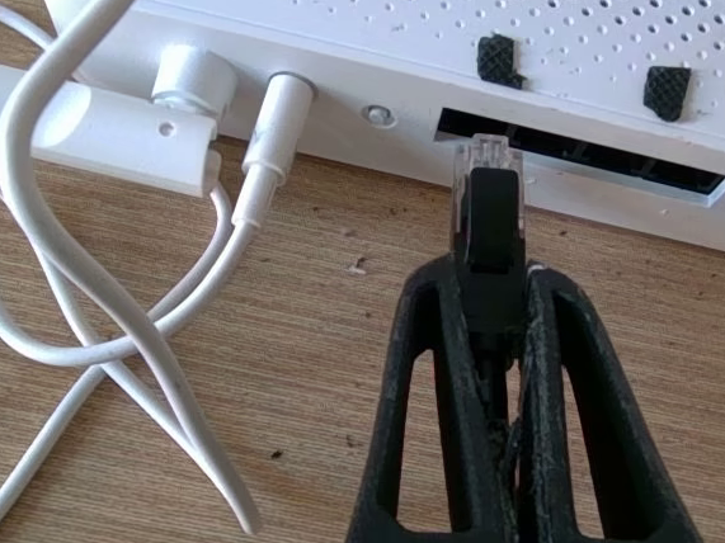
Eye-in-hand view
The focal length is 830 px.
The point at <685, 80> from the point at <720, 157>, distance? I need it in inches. 0.6
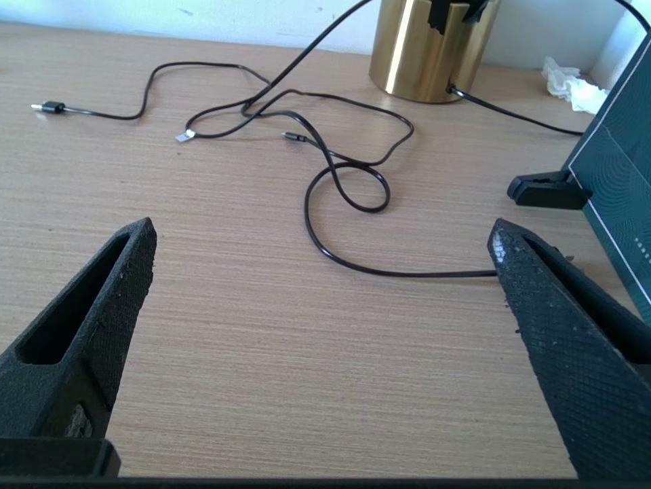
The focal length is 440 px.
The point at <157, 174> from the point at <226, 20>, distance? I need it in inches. 11.3
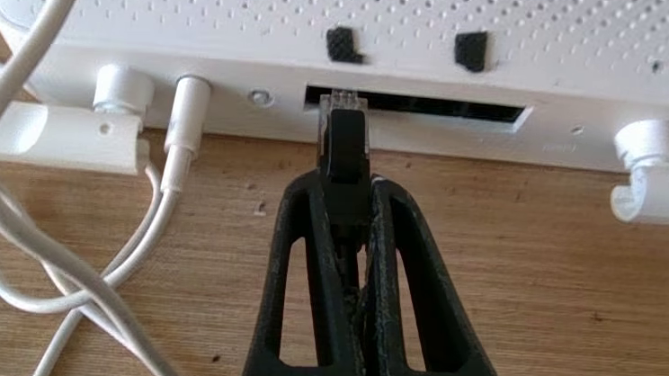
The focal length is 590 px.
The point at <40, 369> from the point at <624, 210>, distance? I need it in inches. 5.6
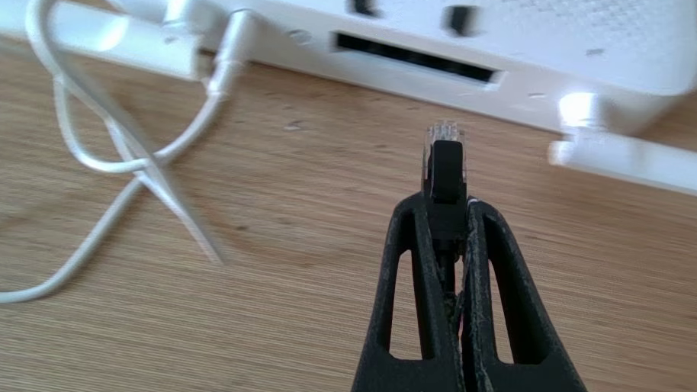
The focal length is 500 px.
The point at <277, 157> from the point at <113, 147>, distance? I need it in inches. 2.0
